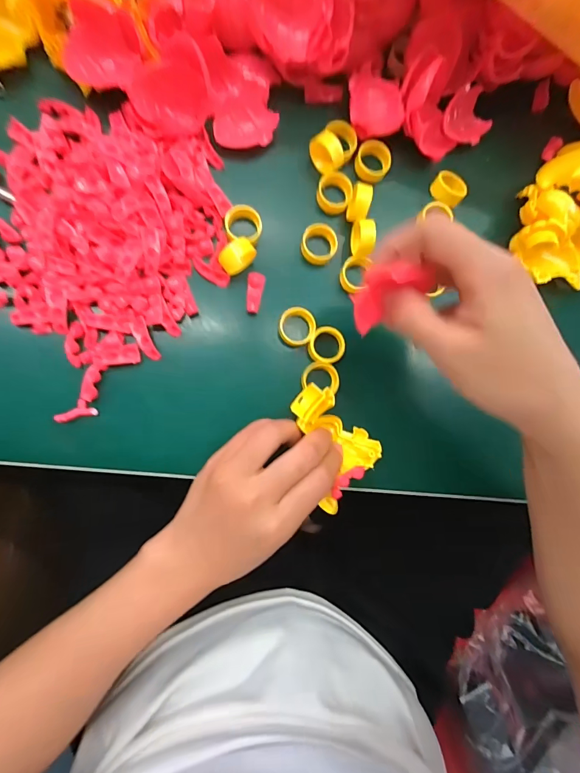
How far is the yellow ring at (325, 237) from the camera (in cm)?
27.5
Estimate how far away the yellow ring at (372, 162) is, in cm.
28.6
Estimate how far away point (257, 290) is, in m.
0.267
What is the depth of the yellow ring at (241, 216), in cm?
26.6
